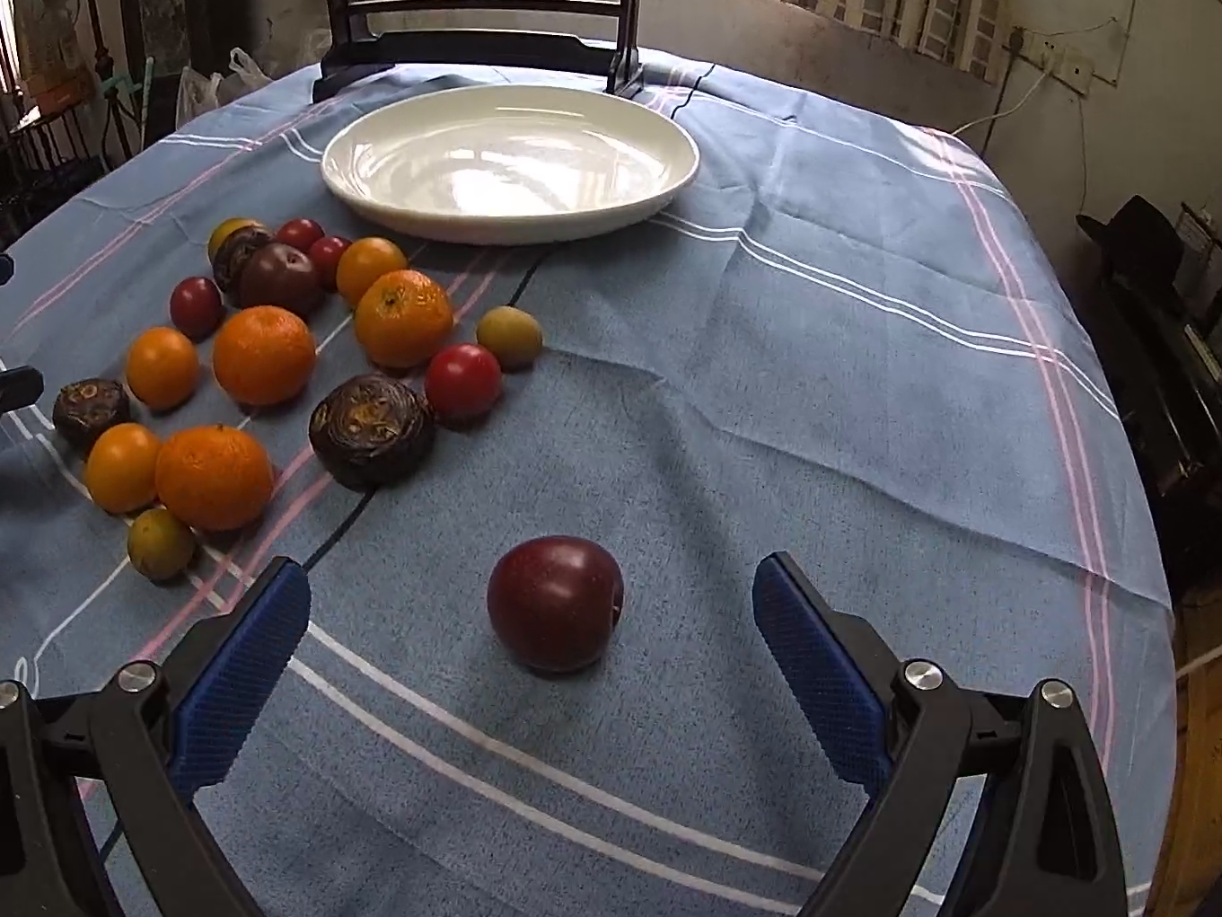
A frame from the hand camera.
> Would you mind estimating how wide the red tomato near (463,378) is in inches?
approx. 1.2 inches
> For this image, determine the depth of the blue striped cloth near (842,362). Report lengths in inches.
approx. 9.7 inches
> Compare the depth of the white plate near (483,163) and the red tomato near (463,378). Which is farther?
the white plate
